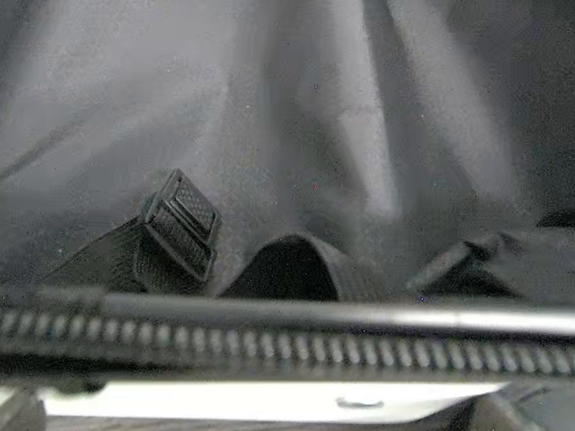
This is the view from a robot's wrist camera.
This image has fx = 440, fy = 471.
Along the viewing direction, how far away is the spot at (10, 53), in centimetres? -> Roughly 17.9 centimetres from the viewpoint.
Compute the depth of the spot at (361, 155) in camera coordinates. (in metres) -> I'd say 0.176 metres.
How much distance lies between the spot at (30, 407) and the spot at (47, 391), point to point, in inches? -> roughly 0.4 inches
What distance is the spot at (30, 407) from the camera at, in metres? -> Roughly 0.094 metres.
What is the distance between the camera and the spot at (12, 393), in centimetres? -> 9.2 centimetres, roughly.
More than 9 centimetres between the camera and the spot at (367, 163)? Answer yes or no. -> yes
